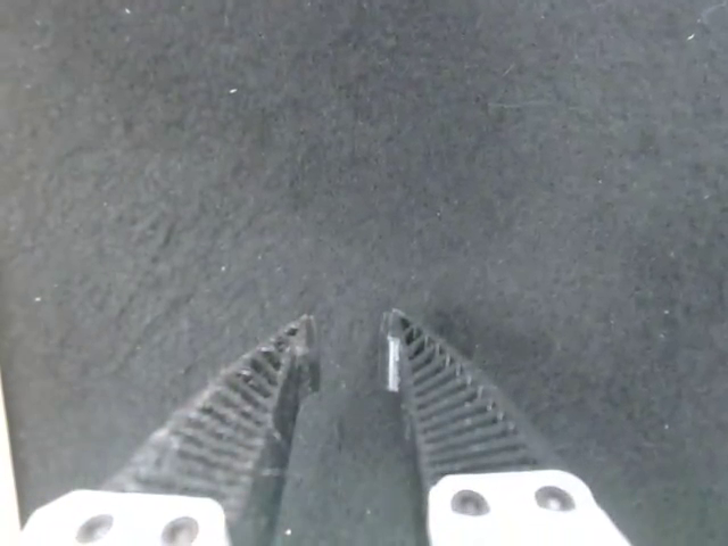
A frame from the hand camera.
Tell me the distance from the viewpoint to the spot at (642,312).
Estimated at 15.2 cm.

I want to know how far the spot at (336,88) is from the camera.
That's 15.3 cm.

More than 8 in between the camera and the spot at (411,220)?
No

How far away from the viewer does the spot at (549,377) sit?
14.9 cm or so.

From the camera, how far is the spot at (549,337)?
Somewhere near 15.0 cm.

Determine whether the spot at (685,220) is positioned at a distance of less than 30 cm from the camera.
Yes

